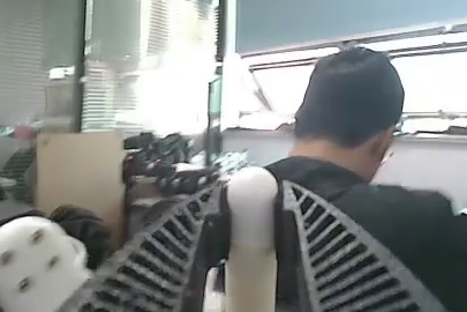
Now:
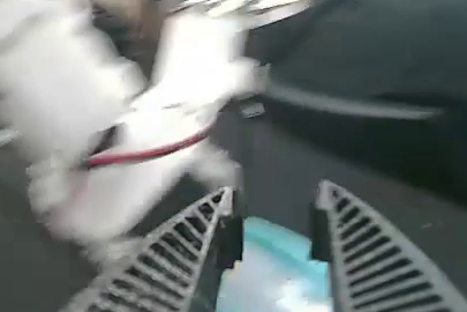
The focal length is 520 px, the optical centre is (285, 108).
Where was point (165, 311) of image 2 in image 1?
on the gripper
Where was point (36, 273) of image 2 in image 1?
out of view
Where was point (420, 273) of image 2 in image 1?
on the gripper
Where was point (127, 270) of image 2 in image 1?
on the gripper
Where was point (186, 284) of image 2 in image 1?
on the gripper
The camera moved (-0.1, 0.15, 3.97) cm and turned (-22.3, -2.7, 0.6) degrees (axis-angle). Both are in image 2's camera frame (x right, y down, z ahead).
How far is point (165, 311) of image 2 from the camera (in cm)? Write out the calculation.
Match in image 1: it moves with the camera, so can't triangulate
Depth ≈ 8.8 cm
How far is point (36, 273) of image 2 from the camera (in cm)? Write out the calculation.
Match in image 1: out of view, so can't triangulate
Depth ≈ 42.6 cm
